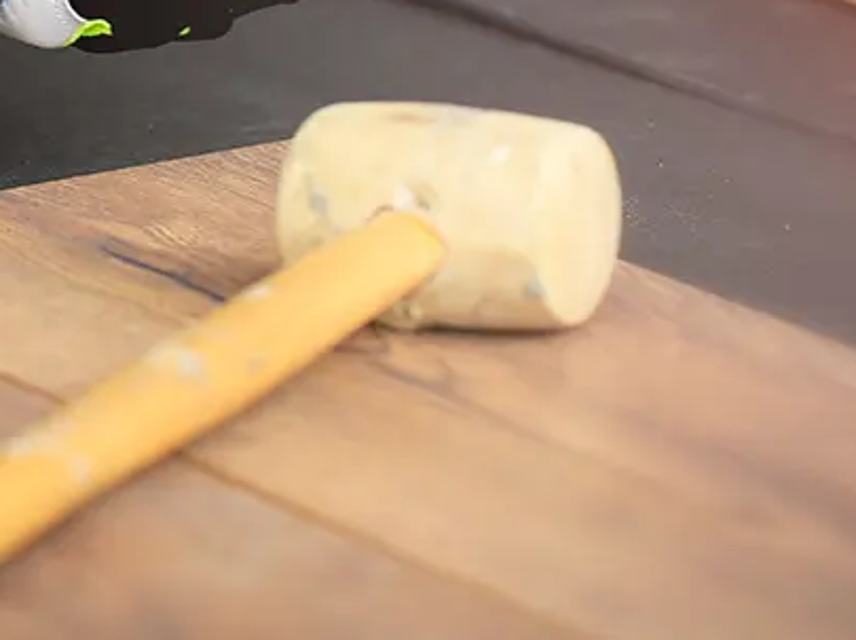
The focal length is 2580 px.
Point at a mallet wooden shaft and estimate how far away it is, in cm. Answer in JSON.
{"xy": [132, 421], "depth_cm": 72.8}
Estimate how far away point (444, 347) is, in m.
0.84
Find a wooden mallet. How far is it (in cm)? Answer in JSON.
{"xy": [330, 279], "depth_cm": 79.3}
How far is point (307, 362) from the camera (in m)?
0.79
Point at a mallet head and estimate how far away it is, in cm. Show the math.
Location: (474, 203)
Opposite edges: (286, 157), (616, 250)
Apparent size = sqrt((616 - 286)^2 + (250 - 157)^2) = 343 px
Actual size: about 11.0 cm
Distance = focal length * actual size / apparent size = 2580 * 11.0 / 343 = 82.7 cm
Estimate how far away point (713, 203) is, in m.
1.18
